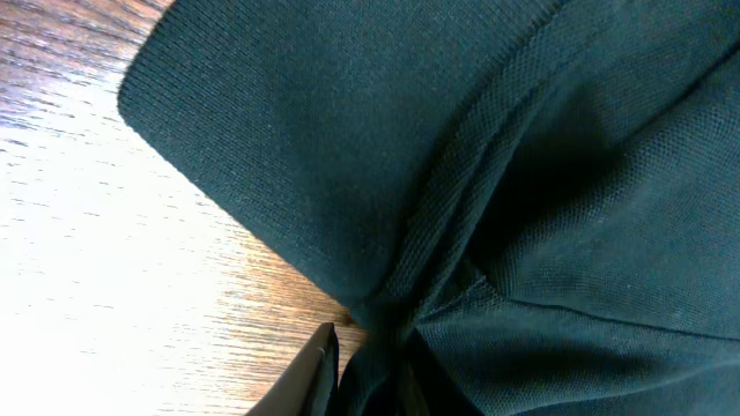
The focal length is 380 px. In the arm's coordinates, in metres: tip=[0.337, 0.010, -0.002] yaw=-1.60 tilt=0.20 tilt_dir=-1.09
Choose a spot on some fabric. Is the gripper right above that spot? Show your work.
Fabric: pixel (471, 151)
Going straight down, the gripper lands at: (366, 341)
Gap right in the picture ≈ 0.027 m
Gap up in the picture ≈ 0.046 m
Picture right, in the arm's axes = (cos(yaw), sin(yaw)) = (cos(-1.60), sin(-1.60)) = (-0.029, -1.000)
Picture up, in the arm's axes = (-sin(yaw), cos(yaw)) = (1.000, -0.029)
Move = gap right · picture right + gap up · picture up = 0.027 · (-0.029, -1.000) + 0.046 · (1.000, -0.029) = (0.045, -0.028) m
Goal = tip + move = (0.337, 0.010) + (0.045, -0.028) = (0.382, -0.018) m
Distance to move = √(0.045² + (-0.028)²) = 0.053 m
Lined up (within 0.02 m)? 0.053 ≥ 0.02, so no
